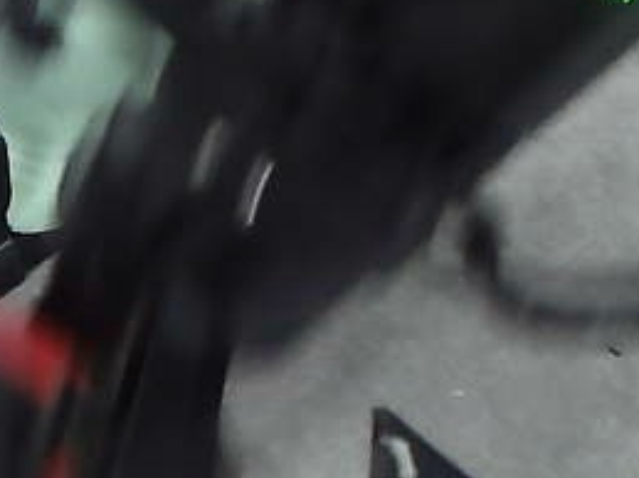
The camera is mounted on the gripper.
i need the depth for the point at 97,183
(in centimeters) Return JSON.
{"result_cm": 22.3}
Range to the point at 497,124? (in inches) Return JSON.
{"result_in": 8.5}
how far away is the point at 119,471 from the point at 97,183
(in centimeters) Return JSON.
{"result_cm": 5.7}
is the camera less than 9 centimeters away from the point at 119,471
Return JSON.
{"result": false}
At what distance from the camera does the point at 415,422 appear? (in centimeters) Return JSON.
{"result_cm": 42.5}
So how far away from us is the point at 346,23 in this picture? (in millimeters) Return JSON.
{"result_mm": 205}
